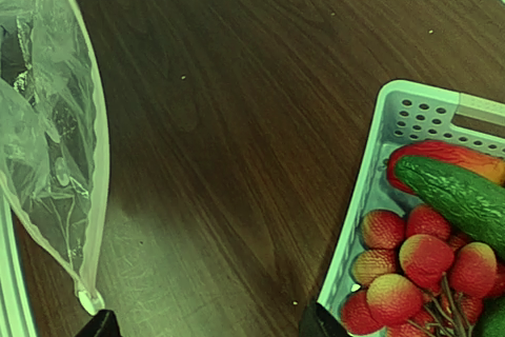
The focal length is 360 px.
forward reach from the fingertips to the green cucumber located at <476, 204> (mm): 95
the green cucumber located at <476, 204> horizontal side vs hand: right
